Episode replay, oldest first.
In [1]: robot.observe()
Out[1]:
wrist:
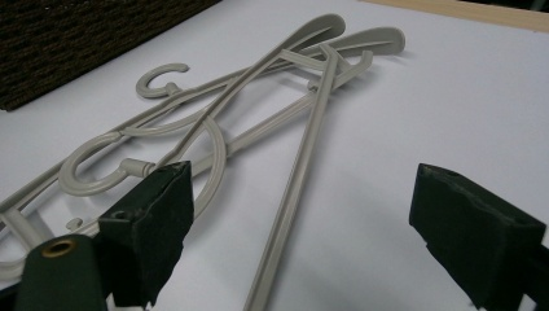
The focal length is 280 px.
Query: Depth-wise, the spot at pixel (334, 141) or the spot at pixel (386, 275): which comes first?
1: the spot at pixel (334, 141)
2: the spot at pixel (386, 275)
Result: 2: the spot at pixel (386, 275)
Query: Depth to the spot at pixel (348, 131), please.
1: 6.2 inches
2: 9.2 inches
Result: 2: 9.2 inches
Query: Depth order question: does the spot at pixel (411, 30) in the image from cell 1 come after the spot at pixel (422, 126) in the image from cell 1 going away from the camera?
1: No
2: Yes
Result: 2: Yes
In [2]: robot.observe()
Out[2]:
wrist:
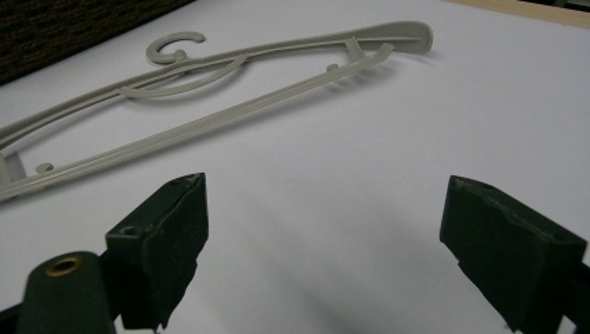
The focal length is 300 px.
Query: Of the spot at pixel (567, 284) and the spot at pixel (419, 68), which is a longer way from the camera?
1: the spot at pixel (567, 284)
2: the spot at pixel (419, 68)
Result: 2: the spot at pixel (419, 68)
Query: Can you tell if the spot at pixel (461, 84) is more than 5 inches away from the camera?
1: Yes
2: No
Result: 1: Yes
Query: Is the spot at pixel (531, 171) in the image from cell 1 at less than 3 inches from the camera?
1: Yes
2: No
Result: 2: No
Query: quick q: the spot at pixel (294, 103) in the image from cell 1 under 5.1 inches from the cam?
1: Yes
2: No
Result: 2: No
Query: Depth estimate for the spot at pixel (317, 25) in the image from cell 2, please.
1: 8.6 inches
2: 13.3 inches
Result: 2: 13.3 inches
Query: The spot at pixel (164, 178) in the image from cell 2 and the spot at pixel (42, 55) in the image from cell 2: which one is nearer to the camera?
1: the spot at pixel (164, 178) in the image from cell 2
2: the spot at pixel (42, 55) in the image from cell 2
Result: 1: the spot at pixel (164, 178) in the image from cell 2
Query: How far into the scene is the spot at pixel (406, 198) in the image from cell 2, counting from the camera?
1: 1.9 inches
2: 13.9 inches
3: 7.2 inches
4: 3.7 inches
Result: 3: 7.2 inches
